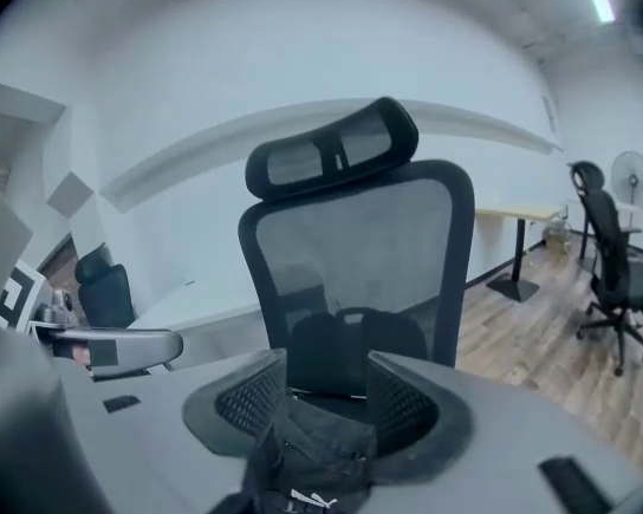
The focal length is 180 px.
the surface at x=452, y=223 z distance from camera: 0.285 m.
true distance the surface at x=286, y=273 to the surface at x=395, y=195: 0.288 m.
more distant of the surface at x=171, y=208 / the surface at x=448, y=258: The surface at x=171, y=208.
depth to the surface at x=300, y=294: 0.406 m.
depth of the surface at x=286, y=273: 0.410 m.
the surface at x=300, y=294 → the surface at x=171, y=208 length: 0.973 m.
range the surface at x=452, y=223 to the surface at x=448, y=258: 0.065 m.
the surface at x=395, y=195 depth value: 0.322 m.
